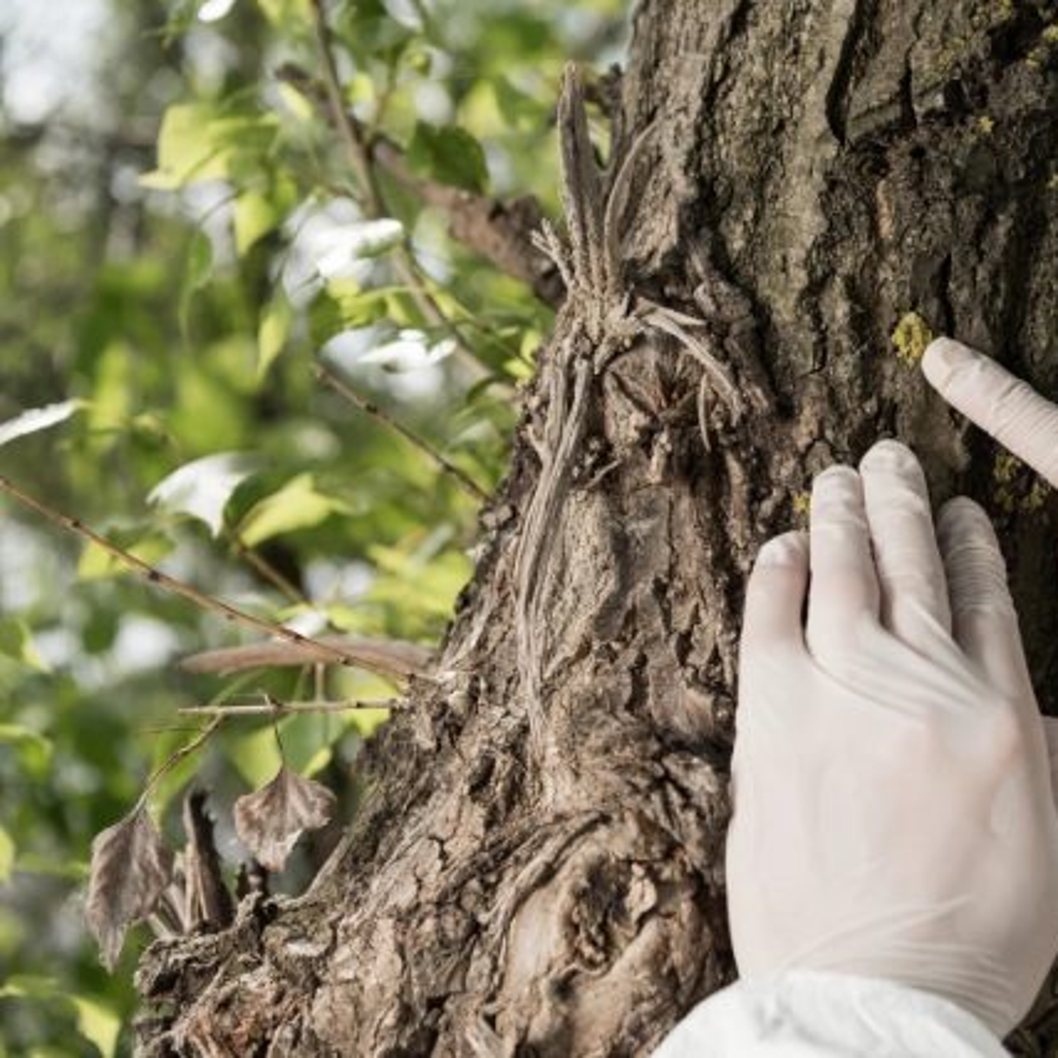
The twig at (459,204) is how far from the camera? Answer in a sentence.
Seen from the camera, the twig at (459,204) lies at a depth of 104.5 cm.
